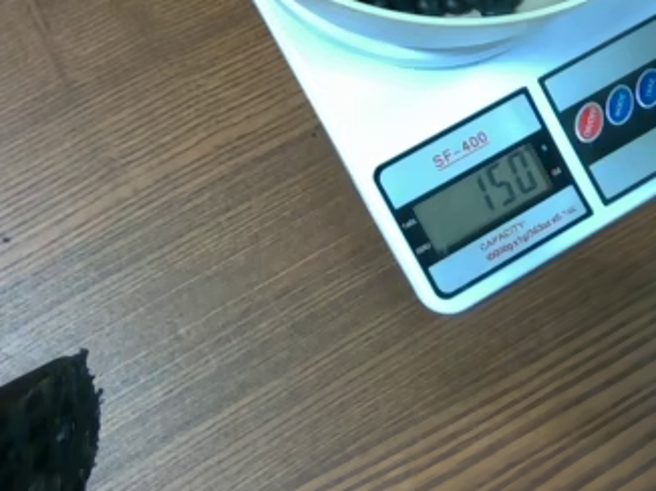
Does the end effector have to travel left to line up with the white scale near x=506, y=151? No.
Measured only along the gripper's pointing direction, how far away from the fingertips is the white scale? 0.154 metres.
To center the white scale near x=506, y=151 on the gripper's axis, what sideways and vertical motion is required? Right: 0.034 metres, down: 0.032 metres.
